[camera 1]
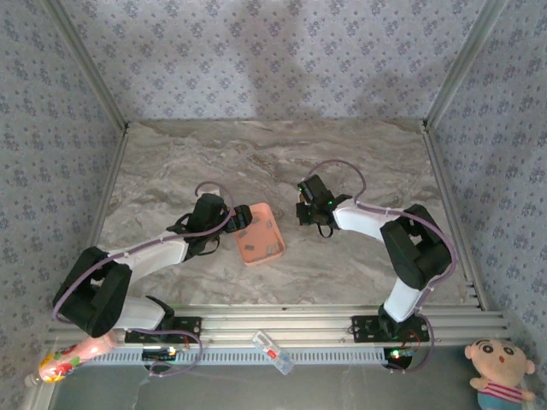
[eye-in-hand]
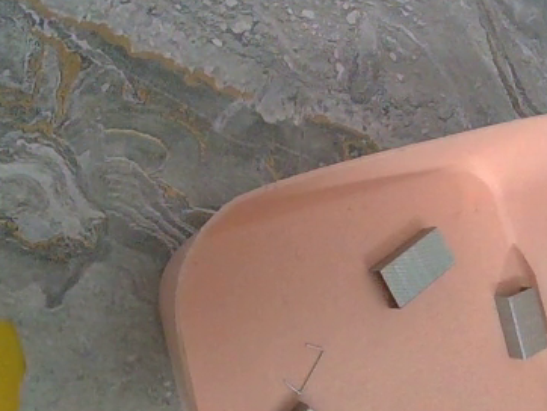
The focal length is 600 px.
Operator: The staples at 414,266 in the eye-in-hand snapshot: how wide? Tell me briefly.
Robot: Roughly 1.3 cm.
